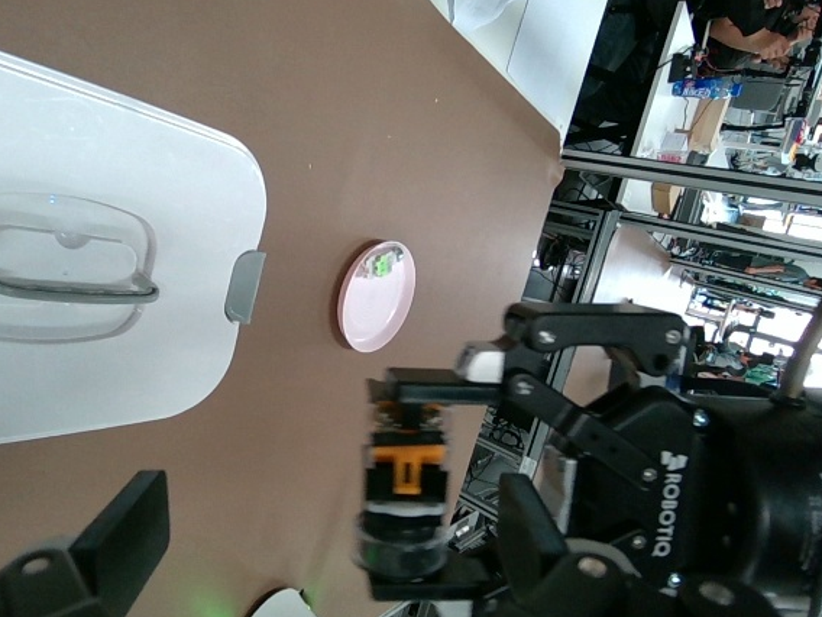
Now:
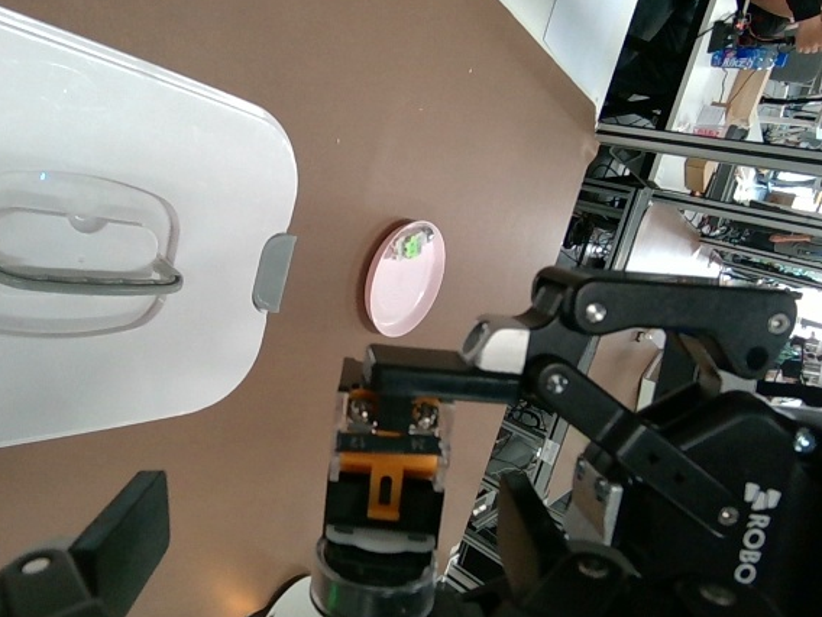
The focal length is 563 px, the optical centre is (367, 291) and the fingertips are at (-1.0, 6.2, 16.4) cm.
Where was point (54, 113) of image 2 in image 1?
[43, 142]
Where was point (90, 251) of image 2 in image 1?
[74, 265]
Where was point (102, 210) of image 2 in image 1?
[85, 228]
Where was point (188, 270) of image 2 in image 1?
[164, 283]
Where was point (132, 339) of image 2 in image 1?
[114, 346]
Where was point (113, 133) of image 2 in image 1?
[96, 160]
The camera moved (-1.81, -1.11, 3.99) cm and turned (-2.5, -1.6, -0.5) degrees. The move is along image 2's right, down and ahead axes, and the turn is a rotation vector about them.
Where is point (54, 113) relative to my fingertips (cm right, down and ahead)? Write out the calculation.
In image 1: (43, 142)
Lens distortion: small
With the camera's turn undone = (43, 142) rotated by (2.5, 1.6, 0.5) degrees = (61, 115)
Shift in x = 61 - 54 = 7 px, too small to triangulate
Depth by eye ≈ 29.4 cm
Right of the camera ≈ -16.6 cm
Down from the camera ≈ -9.4 cm
From the fingertips = (right, down, depth) - fingertips = (-16.6, -9.4, 29.4) - (-1.0, 6.2, 16.4) = (-15.6, -15.6, 13.0) cm
Between the fingers? no
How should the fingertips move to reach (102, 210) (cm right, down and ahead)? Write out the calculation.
In image 1: (85, 228)
Lens distortion: small
With the camera's turn undone = (85, 228) rotated by (2.5, 1.6, 0.5) degrees = (103, 202)
Shift in y = 202 - 210 = -8 px, too small to triangulate
Depth by eye ≈ 33.1 cm
Right of the camera ≈ -15.8 cm
Down from the camera ≈ -4.8 cm
From the fingertips = (right, down, depth) - fingertips = (-15.8, -4.8, 33.1) - (-1.0, 6.2, 16.4) = (-14.8, -11.0, 16.7) cm
Between the fingers? no
